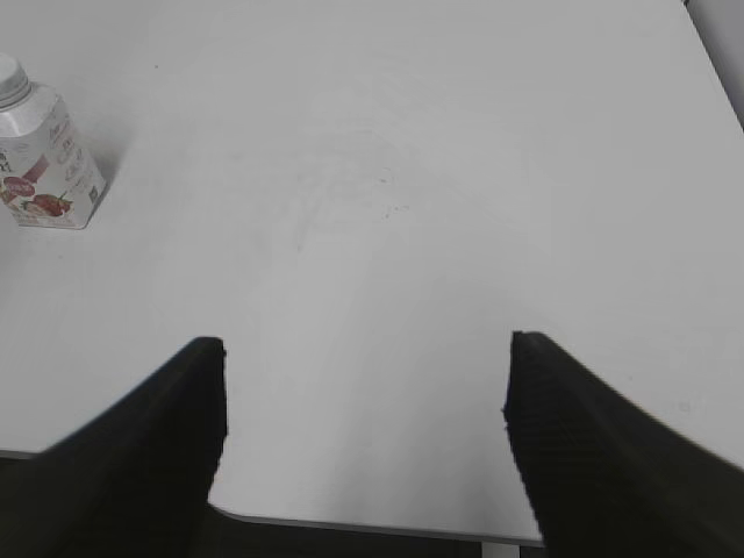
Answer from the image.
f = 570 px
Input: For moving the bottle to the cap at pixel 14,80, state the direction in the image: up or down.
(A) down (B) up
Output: B
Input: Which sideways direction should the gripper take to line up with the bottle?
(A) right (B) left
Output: B
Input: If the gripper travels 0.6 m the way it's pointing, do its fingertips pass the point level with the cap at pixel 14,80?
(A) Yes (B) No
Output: A
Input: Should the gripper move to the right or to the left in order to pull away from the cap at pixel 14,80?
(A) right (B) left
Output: A
